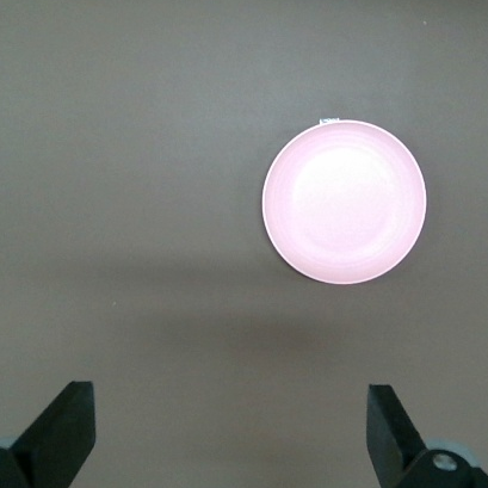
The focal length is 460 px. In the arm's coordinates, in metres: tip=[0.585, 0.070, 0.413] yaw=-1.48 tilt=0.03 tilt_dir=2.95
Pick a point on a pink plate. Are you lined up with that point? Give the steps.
Pink plate: pixel (344, 190)
Going straight down, the gripper lands at: (256, 229)
Gap right in the picture ≈ 0.109 m
Gap up in the picture ≈ 0.046 m
Picture right, in the arm's axes = (cos(yaw), sin(yaw)) = (cos(-1.48), sin(-1.48)) = (0.091, -0.996)
Picture up, in the arm's axes = (-sin(yaw), cos(yaw)) = (0.996, 0.091)
Move = gap right × picture right + gap up × picture up = 0.109 × (0.091, -0.996) + 0.046 × (0.996, 0.091) = (0.056, -0.104) m
New position = tip + move = (0.585, 0.070) + (0.056, -0.104) = (0.641, -0.034) m
Length of the move = √(0.056² + (-0.104)²) = 0.118 m
Lined up (within 0.02 m)? 0.118 ≥ 0.02, so no
